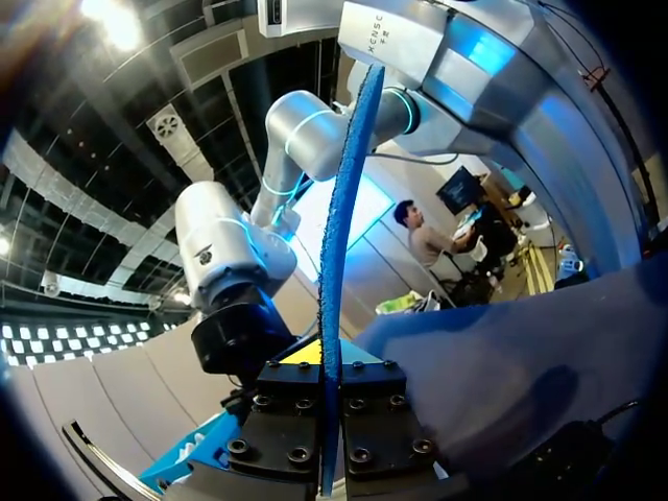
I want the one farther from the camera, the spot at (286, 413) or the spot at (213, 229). Ranking the spot at (286, 413) and the spot at (213, 229) by depth, the farther comes out as the spot at (213, 229).
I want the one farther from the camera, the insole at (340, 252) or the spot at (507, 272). Ranking the insole at (340, 252) and the spot at (507, 272) by depth, the farther comes out as the spot at (507, 272).
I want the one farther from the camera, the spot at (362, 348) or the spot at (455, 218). Ranking the spot at (362, 348) and the spot at (455, 218) by depth, the farther comes out as the spot at (455, 218).
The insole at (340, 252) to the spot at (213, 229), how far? Measured point to point, the insole at (340, 252) and the spot at (213, 229) are 20.1 centimeters apart.
